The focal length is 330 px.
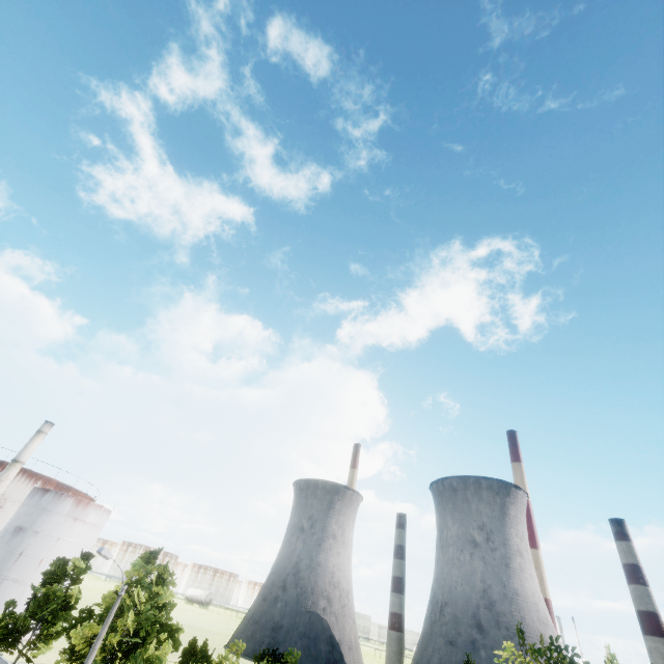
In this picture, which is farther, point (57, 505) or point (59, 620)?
point (57, 505)

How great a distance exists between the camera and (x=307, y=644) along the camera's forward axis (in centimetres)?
7875

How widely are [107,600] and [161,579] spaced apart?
10.4 ft

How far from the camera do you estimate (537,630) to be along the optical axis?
210ft

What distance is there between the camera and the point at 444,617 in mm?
68750

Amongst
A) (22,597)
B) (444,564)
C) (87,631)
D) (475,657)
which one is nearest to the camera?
(87,631)

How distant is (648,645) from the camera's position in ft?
197

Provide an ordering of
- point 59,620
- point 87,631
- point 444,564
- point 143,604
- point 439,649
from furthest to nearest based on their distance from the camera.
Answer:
point 444,564 → point 439,649 → point 59,620 → point 143,604 → point 87,631

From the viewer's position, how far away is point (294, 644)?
78.4 metres

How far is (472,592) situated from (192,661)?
7298 cm

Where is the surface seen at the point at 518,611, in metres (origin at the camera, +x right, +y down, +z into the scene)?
(36.71, 55.11, 65.44)

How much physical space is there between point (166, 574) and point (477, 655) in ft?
224

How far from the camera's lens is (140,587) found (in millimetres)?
22266

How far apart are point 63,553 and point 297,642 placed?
2310 inches

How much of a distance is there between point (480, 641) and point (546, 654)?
241 feet

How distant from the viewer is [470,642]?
62812mm

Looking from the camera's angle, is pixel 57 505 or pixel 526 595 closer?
pixel 57 505

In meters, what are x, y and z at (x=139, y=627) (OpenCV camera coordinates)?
(-11.54, 17.70, 19.91)

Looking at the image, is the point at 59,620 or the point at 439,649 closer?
the point at 59,620

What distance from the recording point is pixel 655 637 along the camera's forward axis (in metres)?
59.8

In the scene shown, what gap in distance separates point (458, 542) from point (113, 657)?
7690 centimetres

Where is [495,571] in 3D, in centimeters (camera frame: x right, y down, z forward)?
(3482, 5096, 7075)

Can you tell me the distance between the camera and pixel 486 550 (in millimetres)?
73750
